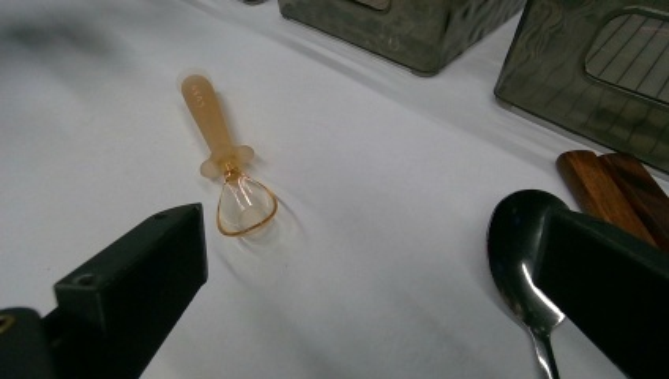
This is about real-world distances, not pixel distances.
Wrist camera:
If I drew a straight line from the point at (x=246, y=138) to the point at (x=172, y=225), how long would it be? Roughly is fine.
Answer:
approximately 122 millimeters
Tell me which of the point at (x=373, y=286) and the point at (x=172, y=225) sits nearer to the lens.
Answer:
the point at (x=172, y=225)
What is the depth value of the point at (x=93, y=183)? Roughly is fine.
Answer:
approximately 174 millimeters
